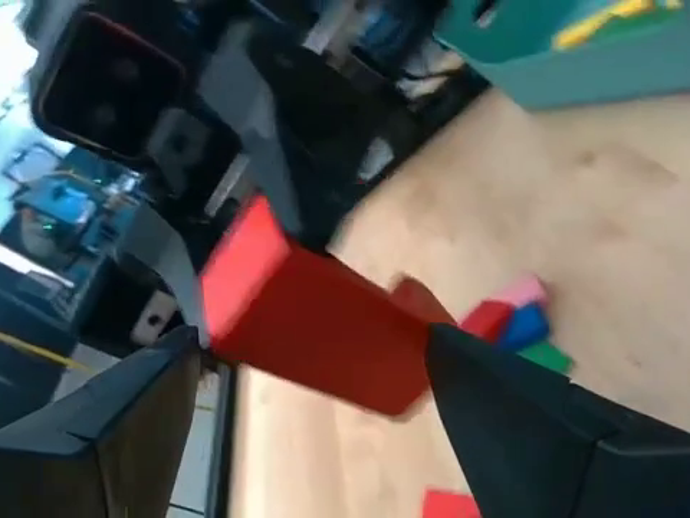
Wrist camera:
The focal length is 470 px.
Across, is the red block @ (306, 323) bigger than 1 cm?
yes

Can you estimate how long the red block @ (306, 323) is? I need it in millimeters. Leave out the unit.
65

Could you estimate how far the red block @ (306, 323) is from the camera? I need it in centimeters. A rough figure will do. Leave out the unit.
10

